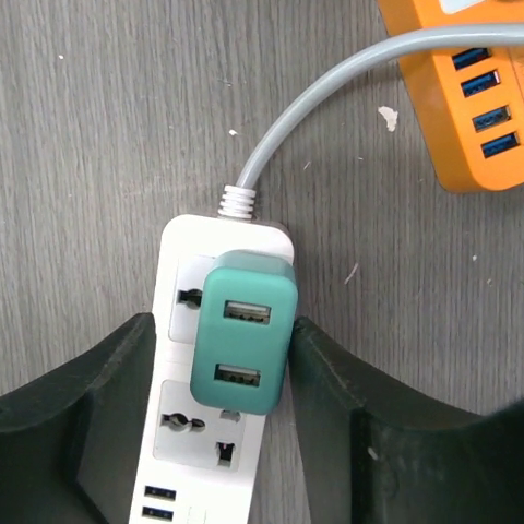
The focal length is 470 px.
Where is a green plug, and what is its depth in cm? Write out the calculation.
Pixel: (251, 288)
Opposite edges: (197, 324), (289, 338)
Span in pixels = √((289 - 197)² + (338 - 324)²) = 93 px
Physical span ≈ 2.5 cm
Distance = focal length · physical span / span in pixels = 470 · 2.5 / 93 = 12.6 cm
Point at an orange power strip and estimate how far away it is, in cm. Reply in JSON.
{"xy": [511, 103], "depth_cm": 15.6}
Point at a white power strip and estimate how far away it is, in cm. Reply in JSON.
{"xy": [200, 442], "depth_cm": 18.1}
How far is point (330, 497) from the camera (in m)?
0.090
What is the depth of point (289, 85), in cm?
19.0
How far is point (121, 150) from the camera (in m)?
0.198
